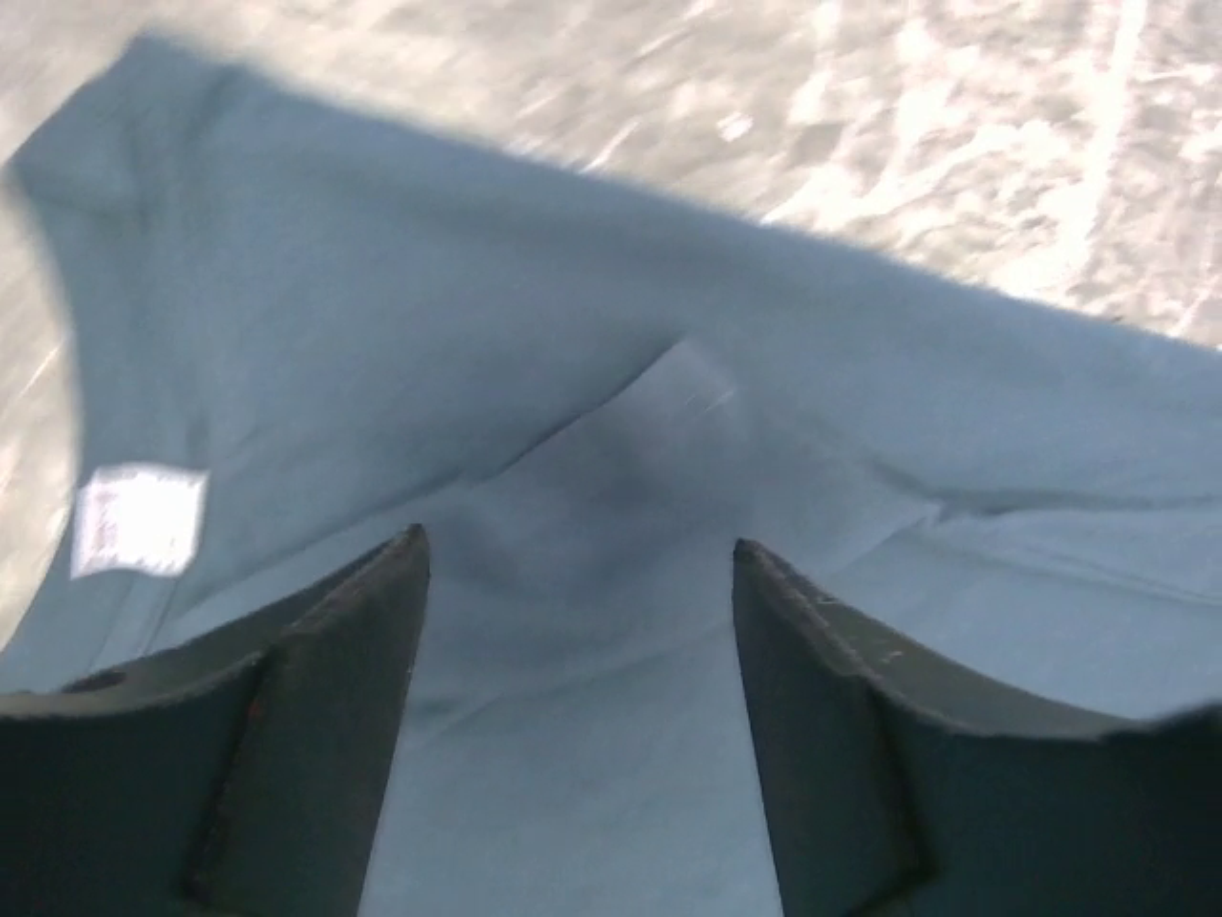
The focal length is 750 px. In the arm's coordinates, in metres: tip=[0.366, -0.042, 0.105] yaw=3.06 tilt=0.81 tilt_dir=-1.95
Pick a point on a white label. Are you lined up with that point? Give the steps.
White label: pixel (138, 518)
Going straight down, the gripper lands at: (506, 484)
Gap right in the picture ~ -0.105 m
Gap up in the picture ~ -0.006 m
Picture right, in the arm's axes = (cos(yaw), sin(yaw)) = (cos(3.06), sin(3.06)) = (-0.997, 0.082)
Picture up, in the arm's axes = (-sin(yaw), cos(yaw)) = (-0.082, -0.997)
Move = gap right * picture right + gap up * picture up = -0.105 * (-0.997, 0.082) + (-0.006) * (-0.082, -0.997) = (0.105, -0.003) m
Target = tip + move = (0.366, -0.042) + (0.105, -0.003) = (0.471, -0.045) m
Length of the move = sqrt(0.105**2 + (-0.003)**2) = 0.105 m
Lined up (within 0.02 m)? 0.105 >= 0.02, so no
